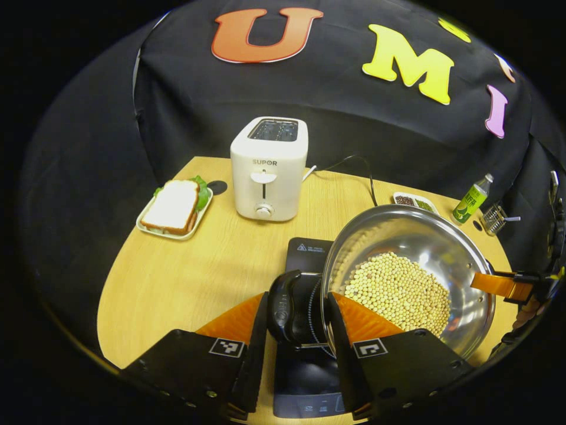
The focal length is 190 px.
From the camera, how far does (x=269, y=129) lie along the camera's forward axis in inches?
12.75

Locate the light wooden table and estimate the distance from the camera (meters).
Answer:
(187, 277), 0.254 meters

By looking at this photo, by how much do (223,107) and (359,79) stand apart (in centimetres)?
43.9

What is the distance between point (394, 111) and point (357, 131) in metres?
0.16

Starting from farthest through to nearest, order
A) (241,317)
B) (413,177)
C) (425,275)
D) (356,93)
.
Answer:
(413,177) > (356,93) > (425,275) > (241,317)

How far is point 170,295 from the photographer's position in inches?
8.90

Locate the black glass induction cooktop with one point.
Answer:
[306, 365]

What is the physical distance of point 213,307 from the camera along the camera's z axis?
0.22m

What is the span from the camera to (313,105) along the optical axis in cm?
49.0

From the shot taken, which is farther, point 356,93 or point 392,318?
point 356,93

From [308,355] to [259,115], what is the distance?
64.9 cm

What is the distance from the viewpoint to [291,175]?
28.7 centimetres

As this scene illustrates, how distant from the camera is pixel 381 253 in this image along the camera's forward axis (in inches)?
9.35

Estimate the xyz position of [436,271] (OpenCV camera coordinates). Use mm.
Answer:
(236, 106, 207)

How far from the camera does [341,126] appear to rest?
52.8cm

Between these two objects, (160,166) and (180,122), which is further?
(160,166)

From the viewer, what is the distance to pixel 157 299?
21.6 centimetres

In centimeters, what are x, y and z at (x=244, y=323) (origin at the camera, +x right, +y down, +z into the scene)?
(-2.5, 7.6, 9.5)

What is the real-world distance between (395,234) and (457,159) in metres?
0.72
